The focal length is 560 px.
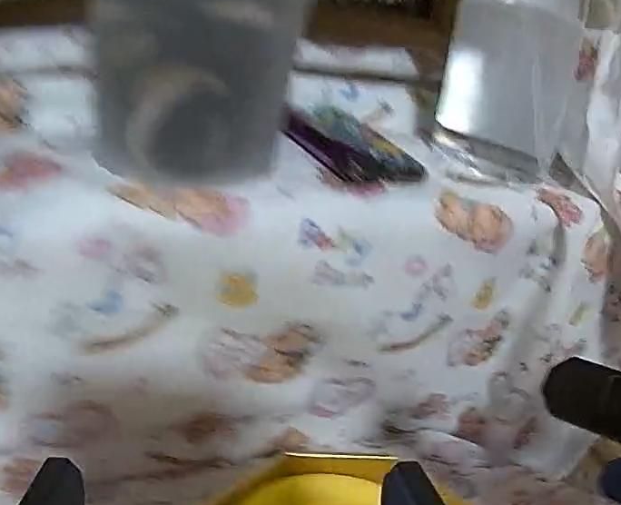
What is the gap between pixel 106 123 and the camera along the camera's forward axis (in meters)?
0.200

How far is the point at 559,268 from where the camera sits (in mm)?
281

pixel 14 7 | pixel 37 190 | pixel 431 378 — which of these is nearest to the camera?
pixel 37 190

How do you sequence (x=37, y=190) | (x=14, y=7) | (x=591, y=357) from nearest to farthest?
(x=37, y=190)
(x=14, y=7)
(x=591, y=357)

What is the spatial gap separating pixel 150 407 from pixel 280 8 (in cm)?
16.7

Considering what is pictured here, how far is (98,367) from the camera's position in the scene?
7.85 inches

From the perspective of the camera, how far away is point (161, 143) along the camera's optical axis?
19.6cm

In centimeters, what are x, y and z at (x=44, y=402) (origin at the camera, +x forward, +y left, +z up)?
(19.3, 10.3, -5.7)

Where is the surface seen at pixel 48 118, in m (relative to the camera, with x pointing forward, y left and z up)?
(0.244, 0.124, 0.068)

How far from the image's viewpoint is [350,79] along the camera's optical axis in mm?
318

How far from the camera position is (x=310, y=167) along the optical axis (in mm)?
244

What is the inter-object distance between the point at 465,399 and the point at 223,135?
219mm

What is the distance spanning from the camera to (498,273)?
0.891 feet

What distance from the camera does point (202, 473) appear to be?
25.1cm

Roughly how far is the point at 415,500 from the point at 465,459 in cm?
23.2

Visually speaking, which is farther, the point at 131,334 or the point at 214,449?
the point at 214,449

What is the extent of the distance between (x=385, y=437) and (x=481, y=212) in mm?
139

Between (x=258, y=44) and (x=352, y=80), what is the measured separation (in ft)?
0.449

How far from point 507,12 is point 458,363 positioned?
191mm

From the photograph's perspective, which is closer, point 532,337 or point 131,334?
point 131,334

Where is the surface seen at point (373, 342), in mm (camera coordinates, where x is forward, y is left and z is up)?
(250, -29, -40)

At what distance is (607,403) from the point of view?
13.6 centimetres
